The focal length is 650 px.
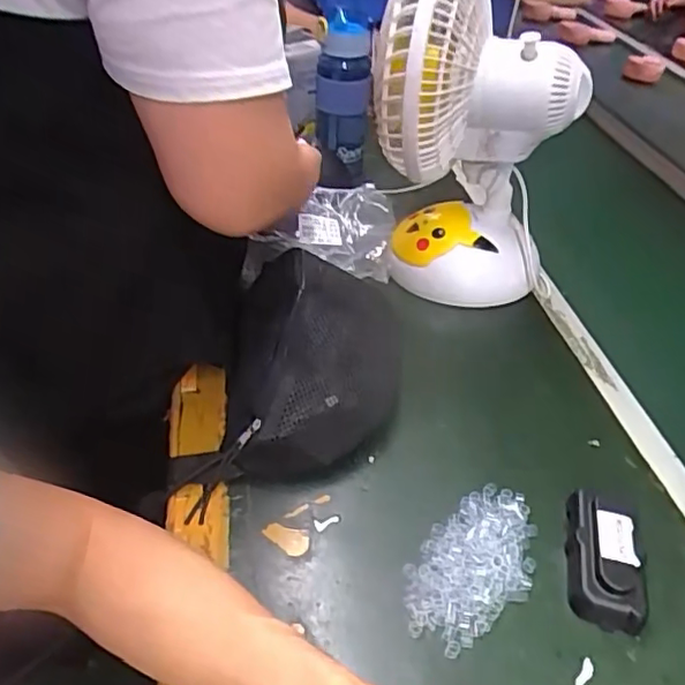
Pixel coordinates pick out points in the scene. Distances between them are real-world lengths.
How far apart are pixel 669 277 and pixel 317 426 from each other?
2.590 feet

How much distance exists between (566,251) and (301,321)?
2.479ft

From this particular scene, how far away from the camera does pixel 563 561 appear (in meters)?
0.474

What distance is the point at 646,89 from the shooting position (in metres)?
1.572

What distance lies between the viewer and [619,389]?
65.4 centimetres

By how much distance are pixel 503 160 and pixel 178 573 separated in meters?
0.489

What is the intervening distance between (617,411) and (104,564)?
46.2cm

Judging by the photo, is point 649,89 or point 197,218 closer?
point 197,218

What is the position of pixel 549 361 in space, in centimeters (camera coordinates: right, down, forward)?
(20.8, 1.9, 65.0)

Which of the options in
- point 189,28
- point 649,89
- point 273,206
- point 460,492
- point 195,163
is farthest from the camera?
point 649,89

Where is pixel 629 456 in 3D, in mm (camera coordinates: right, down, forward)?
(248, 98, 557)

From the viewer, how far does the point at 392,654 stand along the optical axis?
42.1 cm

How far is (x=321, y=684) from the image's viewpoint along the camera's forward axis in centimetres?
33.6

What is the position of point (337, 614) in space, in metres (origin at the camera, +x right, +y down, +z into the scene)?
(-0.003, 0.183, 0.434)

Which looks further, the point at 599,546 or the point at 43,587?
the point at 599,546

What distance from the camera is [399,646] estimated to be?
16.68 inches

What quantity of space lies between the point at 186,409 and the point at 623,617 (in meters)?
0.374

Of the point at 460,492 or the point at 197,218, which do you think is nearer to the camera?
the point at 197,218

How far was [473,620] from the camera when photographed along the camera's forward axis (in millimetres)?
431

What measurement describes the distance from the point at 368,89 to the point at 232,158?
53.2 centimetres

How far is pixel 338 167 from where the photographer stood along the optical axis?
924 millimetres

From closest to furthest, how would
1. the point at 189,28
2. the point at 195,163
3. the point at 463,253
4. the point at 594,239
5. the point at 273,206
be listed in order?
the point at 189,28, the point at 195,163, the point at 273,206, the point at 463,253, the point at 594,239

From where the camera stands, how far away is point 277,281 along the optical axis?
0.619 metres
